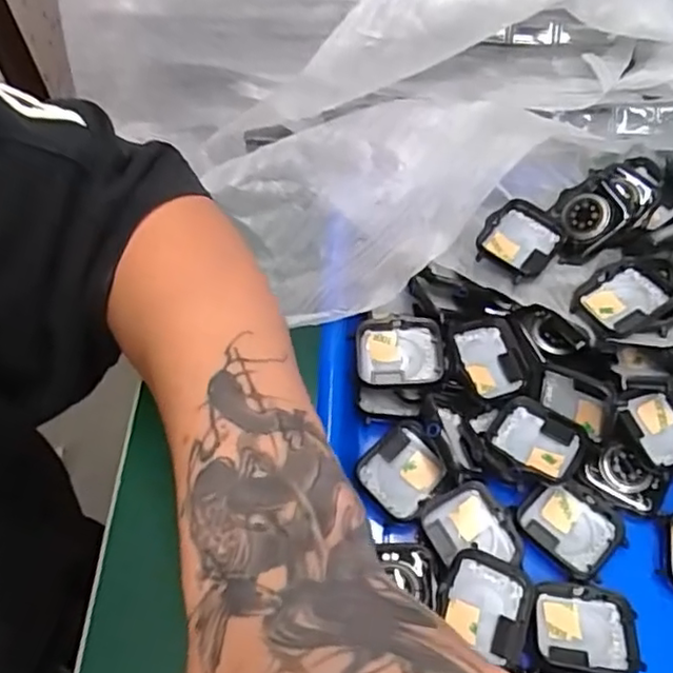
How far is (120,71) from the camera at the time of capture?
0.37m

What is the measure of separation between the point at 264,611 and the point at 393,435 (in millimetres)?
169

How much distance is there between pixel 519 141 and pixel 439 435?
0.15 meters

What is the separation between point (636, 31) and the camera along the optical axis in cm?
34.4

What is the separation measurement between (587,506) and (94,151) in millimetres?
270

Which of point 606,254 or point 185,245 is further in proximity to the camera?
point 606,254

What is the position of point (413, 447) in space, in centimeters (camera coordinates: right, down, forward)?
(3.8, 5.4, 31.8)

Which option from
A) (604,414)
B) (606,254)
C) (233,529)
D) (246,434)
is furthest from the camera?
(606,254)

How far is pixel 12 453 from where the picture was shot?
0.34 metres

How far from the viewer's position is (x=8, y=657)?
0.34 m

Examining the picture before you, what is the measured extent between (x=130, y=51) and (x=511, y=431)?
28.5 centimetres

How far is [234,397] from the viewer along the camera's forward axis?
220 mm

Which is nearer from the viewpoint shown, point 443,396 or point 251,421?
point 251,421

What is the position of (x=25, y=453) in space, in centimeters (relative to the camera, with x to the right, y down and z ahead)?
(-15.8, 6.0, 35.1)

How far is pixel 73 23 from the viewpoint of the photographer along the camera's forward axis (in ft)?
1.15

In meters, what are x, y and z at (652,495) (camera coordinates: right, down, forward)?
(0.148, 0.075, 0.295)

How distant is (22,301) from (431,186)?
0.651 ft

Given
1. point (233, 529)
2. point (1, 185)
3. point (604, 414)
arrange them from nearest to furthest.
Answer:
point (233, 529), point (1, 185), point (604, 414)

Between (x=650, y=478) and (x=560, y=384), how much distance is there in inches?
2.36

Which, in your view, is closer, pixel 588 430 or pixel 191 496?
pixel 191 496

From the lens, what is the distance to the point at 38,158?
271 millimetres

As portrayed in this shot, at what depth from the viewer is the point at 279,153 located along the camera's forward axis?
0.38 m

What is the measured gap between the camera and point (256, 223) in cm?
37.5
